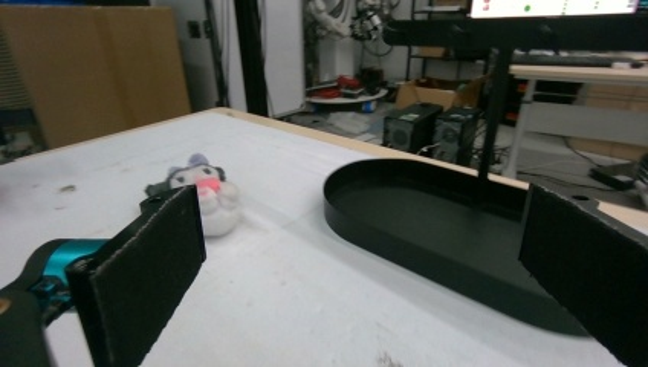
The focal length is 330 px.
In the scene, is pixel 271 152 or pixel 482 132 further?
pixel 482 132

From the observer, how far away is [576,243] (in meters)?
0.074

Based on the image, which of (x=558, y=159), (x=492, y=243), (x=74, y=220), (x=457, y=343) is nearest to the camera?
(x=457, y=343)

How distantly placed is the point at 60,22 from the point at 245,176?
1.723 meters

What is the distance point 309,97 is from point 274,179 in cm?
275.2

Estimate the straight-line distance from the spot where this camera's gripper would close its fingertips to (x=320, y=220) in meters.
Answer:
0.249

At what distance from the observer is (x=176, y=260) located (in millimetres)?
76

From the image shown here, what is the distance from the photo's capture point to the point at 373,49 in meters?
3.524

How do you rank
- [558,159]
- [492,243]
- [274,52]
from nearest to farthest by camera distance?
[492,243], [558,159], [274,52]

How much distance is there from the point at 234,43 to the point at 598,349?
1.828m

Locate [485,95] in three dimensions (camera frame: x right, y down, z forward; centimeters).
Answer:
(134.8, -72.9, 276.2)

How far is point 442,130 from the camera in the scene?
5.777 ft

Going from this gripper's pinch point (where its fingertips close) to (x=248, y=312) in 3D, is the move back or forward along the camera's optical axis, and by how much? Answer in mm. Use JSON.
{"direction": "forward", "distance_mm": 138}

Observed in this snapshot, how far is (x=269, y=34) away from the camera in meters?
2.457

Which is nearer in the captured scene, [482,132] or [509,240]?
[509,240]

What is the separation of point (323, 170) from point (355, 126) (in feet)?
7.588

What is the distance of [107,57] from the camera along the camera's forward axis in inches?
67.18

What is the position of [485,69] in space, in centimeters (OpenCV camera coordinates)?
(132.8, -93.2, 271.8)

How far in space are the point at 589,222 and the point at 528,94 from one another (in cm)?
176.2

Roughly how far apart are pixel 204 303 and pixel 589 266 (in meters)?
0.252

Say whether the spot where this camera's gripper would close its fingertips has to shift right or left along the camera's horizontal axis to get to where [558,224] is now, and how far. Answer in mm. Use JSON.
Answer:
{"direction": "right", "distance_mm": 48}

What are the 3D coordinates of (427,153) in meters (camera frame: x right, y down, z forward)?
(0.556, -0.157, 1.786)

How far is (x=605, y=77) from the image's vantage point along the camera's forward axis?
1.109m

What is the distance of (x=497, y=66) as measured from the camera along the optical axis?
29.9 cm

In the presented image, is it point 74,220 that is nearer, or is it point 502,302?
point 502,302

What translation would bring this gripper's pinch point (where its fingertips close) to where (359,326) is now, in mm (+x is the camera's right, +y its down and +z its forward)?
(17, 96, 125)

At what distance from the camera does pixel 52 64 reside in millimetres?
1573
